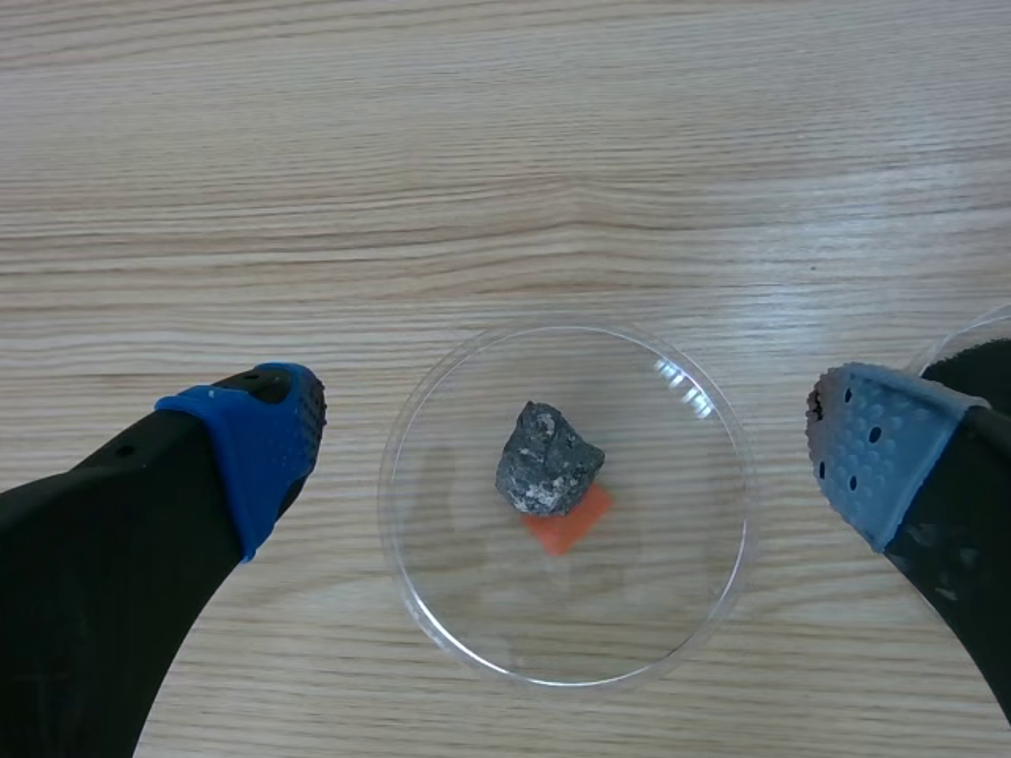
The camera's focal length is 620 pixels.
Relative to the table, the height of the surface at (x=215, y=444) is 87 mm.
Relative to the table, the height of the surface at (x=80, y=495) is 108 mm.
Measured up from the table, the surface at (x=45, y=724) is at 107 mm.
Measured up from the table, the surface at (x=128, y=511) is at 101 mm.
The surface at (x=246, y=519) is 77 mm above the table.
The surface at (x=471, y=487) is 0 mm above the table.
